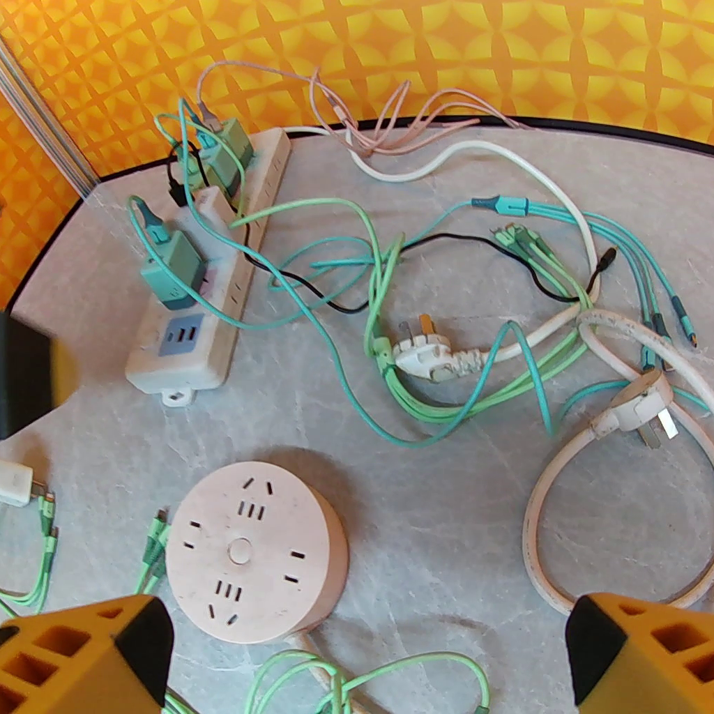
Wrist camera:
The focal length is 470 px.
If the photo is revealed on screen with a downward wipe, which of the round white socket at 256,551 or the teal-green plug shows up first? the teal-green plug
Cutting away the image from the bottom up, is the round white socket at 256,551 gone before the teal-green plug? yes
